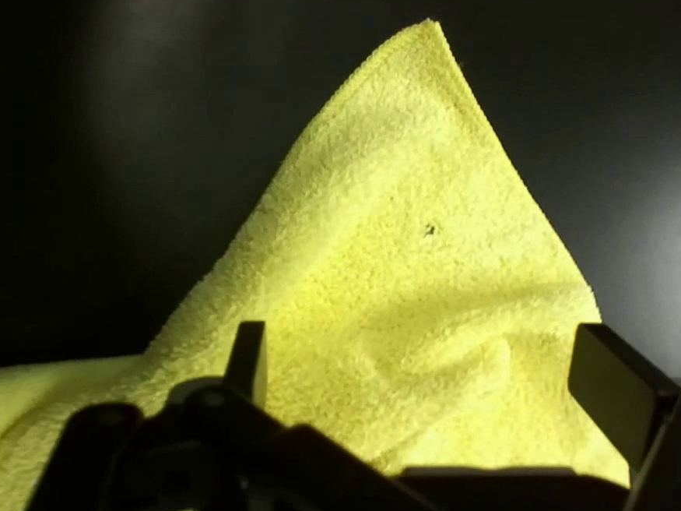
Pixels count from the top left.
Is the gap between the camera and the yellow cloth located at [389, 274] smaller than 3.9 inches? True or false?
false
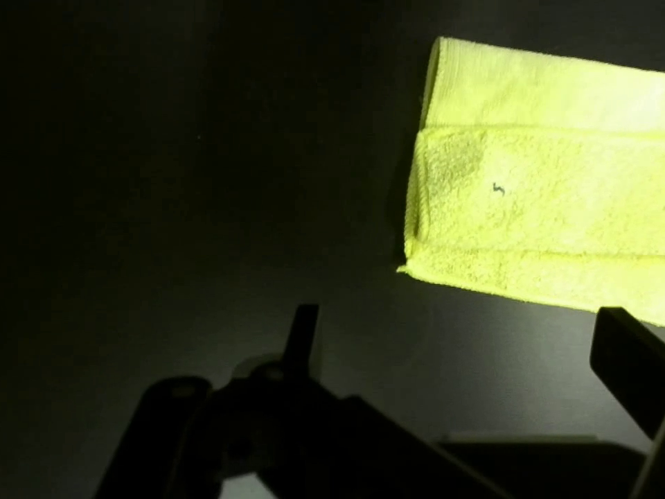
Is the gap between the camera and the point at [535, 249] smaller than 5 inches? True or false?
false
